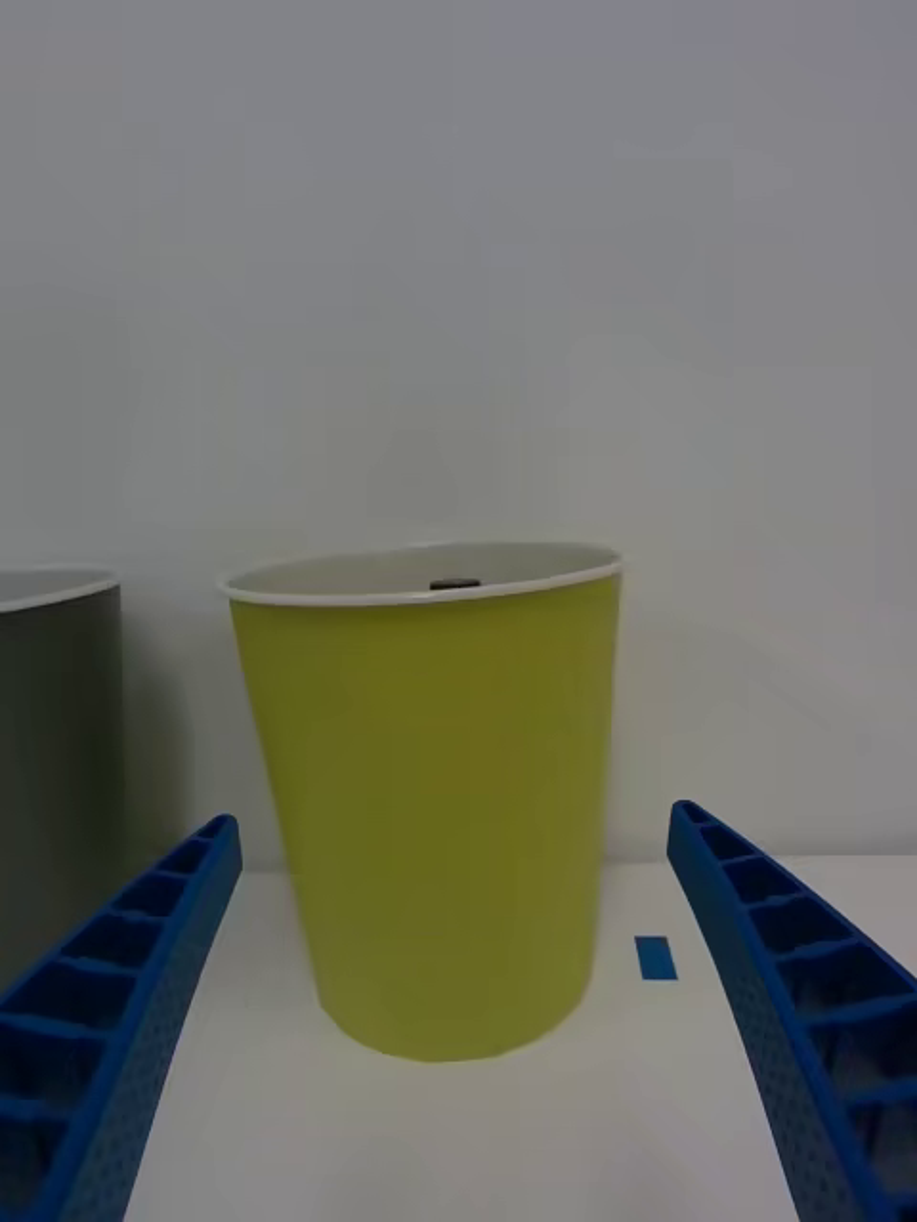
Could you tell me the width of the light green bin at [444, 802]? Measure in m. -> 0.164 m
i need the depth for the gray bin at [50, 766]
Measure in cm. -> 37.5 cm
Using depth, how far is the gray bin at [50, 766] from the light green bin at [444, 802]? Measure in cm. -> 20.5 cm
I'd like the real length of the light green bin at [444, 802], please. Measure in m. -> 0.275 m
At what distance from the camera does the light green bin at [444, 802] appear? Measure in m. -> 0.326 m
